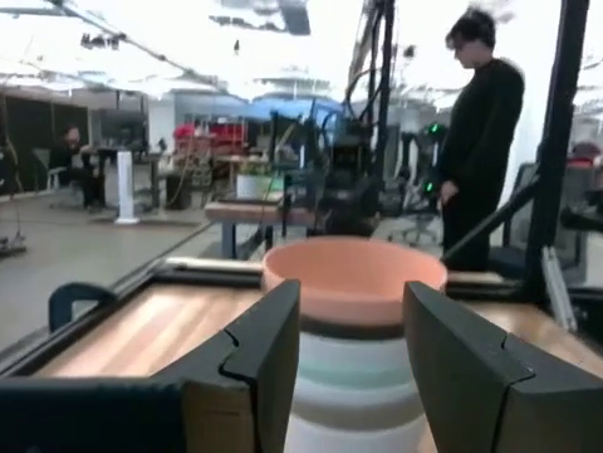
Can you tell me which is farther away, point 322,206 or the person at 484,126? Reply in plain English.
The person at 484,126 is farther.

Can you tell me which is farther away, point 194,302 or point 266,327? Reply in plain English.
Point 194,302 is farther.

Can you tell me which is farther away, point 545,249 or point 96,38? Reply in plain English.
Point 96,38 is farther.

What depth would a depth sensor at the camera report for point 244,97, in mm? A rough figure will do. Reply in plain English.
I'd say 5266 mm.

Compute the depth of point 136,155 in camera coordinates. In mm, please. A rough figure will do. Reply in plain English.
5545 mm or so.

